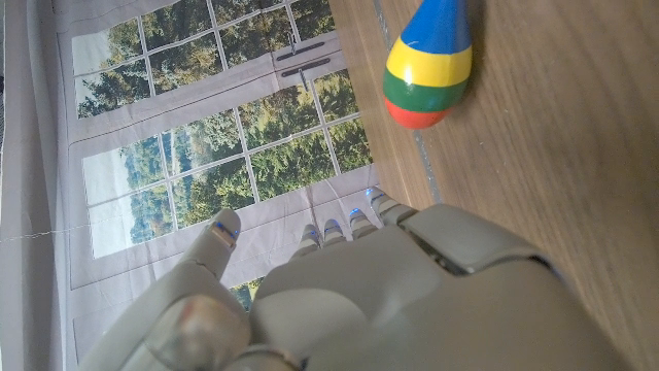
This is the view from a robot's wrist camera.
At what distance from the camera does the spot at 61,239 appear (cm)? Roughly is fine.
54 centimetres or so.
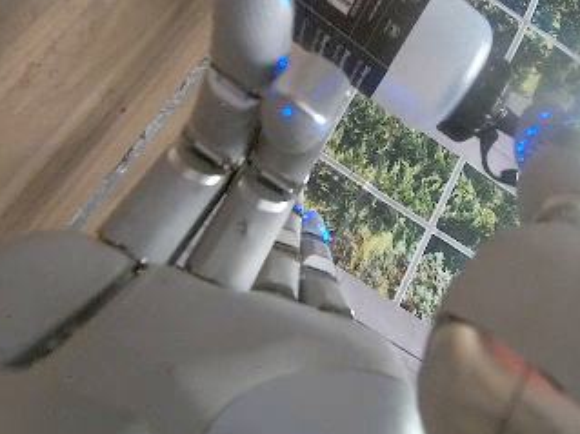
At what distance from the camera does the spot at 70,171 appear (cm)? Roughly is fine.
24 centimetres or so.
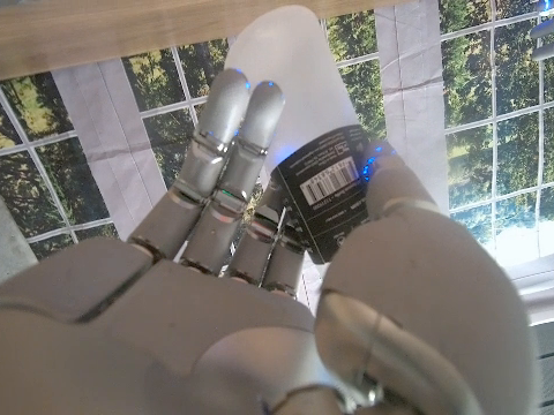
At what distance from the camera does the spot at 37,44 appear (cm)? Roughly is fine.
43 centimetres or so.
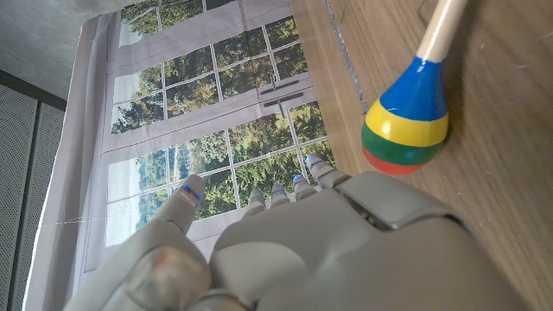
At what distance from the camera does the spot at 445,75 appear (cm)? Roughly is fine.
14 centimetres or so.
